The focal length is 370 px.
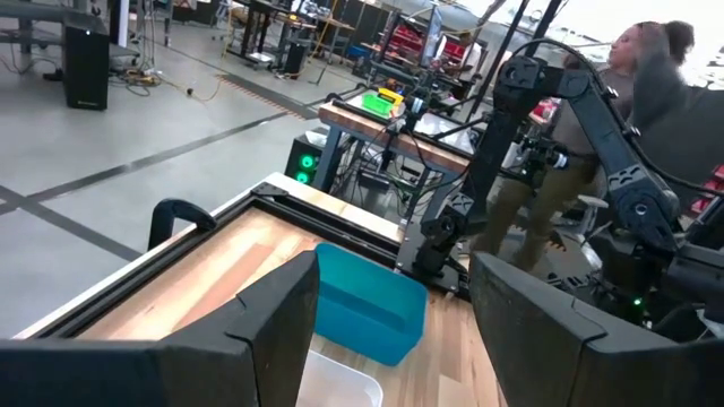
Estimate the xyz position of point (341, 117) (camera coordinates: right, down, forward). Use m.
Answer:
(-0.107, -0.412, 1.685)

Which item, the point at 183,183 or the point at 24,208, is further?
the point at 183,183

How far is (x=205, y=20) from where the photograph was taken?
20.157ft

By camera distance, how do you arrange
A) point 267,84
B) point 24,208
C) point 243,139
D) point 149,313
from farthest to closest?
point 267,84
point 243,139
point 24,208
point 149,313

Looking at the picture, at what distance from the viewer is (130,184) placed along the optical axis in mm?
2155

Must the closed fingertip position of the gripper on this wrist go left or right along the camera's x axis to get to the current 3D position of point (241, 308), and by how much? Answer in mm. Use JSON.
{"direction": "left", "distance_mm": 33}

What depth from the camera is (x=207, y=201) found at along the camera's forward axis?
227.2 cm

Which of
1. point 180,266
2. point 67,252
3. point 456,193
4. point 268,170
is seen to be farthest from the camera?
point 268,170

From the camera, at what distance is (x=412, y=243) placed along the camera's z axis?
2.492ft

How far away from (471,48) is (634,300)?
4.33 meters

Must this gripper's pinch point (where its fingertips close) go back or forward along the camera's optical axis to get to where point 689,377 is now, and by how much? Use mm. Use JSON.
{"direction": "back", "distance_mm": 67}

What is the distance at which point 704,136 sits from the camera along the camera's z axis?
2776 mm

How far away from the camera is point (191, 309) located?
0.47 meters

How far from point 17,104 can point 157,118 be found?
34.19 inches

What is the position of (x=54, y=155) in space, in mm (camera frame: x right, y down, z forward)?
(-1843, -305, 2158)

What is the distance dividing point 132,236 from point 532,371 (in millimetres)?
2078

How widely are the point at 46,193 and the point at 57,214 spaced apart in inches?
7.54

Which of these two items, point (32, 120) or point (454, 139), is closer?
point (454, 139)

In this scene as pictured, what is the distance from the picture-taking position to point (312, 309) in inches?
3.79

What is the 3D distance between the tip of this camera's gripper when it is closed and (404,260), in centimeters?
59.9

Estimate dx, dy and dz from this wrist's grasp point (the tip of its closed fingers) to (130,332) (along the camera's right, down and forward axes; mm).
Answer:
(-273, 123, 298)

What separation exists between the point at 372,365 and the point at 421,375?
71 mm

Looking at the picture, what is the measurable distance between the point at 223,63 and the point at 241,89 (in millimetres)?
1003

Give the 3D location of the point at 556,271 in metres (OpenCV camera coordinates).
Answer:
(1.541, 0.526, 2.928)

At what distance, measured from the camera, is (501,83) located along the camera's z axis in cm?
56.5

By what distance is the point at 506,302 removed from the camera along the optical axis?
8.3 centimetres

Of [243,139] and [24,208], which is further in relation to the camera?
[243,139]
